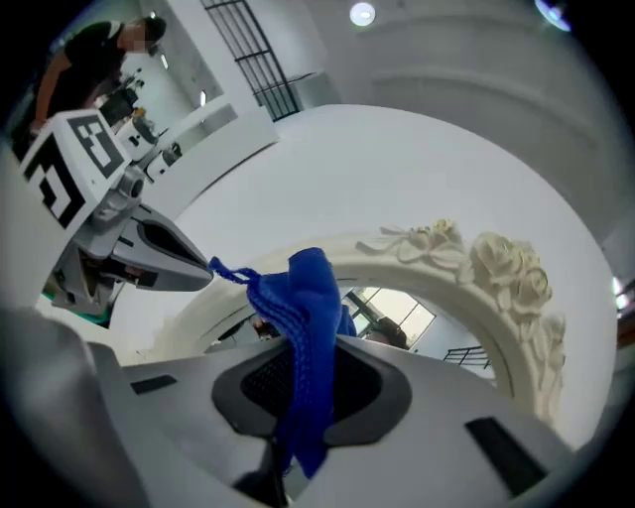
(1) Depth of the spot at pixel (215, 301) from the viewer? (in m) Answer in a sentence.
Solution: The estimated depth of the spot at pixel (215, 301) from the camera is 0.179 metres.
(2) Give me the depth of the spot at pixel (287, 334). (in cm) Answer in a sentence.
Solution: The depth of the spot at pixel (287, 334) is 8.7 centimetres.
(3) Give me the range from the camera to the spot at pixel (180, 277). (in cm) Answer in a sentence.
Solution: From the lens, the spot at pixel (180, 277) is about 10.4 centimetres away.
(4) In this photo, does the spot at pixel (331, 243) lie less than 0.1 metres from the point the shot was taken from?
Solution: No.
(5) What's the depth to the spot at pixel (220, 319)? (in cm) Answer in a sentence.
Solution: In this image, the depth of the spot at pixel (220, 319) is roughly 18.7 centimetres.
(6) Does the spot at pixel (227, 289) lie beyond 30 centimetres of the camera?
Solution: No.
